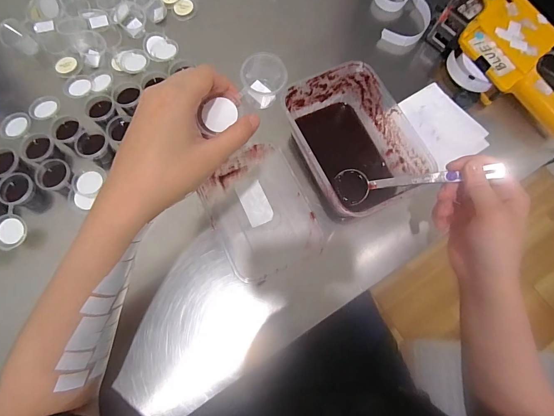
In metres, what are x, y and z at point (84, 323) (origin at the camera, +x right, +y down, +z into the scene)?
(-0.148, 0.088, 0.230)

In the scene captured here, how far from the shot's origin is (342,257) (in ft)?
1.245

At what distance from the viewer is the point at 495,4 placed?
43.7 cm

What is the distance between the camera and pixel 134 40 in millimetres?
452

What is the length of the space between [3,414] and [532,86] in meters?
0.652

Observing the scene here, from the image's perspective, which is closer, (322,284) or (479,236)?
(479,236)

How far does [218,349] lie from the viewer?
398 mm

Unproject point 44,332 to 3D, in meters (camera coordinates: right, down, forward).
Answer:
(-0.183, 0.098, 0.235)

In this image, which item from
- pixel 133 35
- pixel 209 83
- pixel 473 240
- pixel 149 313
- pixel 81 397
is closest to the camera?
pixel 209 83

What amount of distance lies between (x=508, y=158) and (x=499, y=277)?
26.0 centimetres

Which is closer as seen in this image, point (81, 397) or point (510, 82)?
point (81, 397)

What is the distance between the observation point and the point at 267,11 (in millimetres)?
507

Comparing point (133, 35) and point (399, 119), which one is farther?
point (133, 35)

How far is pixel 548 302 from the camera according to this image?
1.066 meters

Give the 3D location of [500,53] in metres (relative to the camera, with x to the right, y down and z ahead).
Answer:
(0.289, -0.200, 0.424)

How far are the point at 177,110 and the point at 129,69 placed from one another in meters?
0.273

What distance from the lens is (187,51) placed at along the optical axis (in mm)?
495

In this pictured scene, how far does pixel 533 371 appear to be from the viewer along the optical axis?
0.318 metres

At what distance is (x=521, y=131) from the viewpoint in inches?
17.85

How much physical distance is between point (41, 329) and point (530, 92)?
591 millimetres

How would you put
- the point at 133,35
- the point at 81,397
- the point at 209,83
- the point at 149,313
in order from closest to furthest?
the point at 209,83, the point at 81,397, the point at 149,313, the point at 133,35

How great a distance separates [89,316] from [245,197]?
0.215 metres

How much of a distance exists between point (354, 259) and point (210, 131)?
0.230 meters
